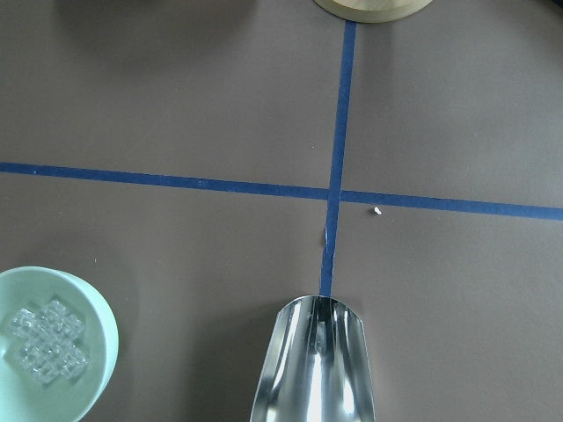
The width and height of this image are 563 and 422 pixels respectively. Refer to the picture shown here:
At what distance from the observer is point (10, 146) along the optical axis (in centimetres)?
39.5

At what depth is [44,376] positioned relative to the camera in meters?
0.36

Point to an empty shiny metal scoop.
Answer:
[316,369]

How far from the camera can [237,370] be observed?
358mm

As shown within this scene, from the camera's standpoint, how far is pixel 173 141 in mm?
377

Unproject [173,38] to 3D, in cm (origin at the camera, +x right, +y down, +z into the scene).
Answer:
(-10.2, -16.2, 38.3)

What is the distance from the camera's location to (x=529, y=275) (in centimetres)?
33.6

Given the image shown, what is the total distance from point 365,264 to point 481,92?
17.8cm

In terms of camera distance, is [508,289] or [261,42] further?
[261,42]

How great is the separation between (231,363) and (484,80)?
0.33 m

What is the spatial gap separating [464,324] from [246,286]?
0.19m

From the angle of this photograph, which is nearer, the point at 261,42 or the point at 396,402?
the point at 396,402

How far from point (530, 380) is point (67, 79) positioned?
49.3cm

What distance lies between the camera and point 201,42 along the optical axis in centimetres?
37.9

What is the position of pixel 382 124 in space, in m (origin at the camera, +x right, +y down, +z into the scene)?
(0.087, -0.075, 0.357)

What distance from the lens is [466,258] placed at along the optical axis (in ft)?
1.12

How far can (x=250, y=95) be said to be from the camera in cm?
37.1
